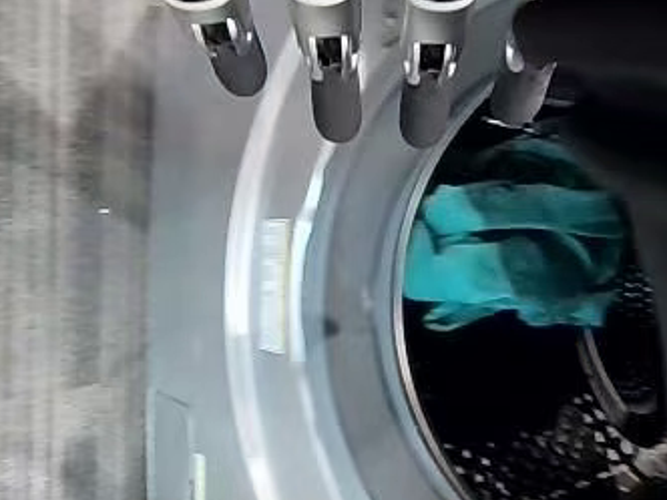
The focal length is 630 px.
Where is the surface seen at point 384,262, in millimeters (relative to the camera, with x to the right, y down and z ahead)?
(34, 8, 397)

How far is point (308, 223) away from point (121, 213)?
257 mm

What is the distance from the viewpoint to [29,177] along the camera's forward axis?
0.538m

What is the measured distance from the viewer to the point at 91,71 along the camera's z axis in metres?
0.559

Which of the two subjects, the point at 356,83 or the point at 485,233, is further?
the point at 485,233

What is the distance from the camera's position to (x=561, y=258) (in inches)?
16.28

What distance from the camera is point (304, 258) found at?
0.394 metres

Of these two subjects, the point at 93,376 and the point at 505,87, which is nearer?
the point at 505,87

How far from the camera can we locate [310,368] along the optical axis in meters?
0.388

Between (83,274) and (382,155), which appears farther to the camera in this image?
(83,274)

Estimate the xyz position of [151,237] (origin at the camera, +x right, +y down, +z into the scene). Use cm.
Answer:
(-15.7, -1.1, 56.7)

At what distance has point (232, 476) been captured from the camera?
0.454 meters

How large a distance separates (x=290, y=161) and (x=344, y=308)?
101mm

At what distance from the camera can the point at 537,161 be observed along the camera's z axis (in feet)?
1.414

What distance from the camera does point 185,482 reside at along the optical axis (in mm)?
516

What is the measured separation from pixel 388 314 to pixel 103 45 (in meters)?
0.361

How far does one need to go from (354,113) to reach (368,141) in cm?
17.6
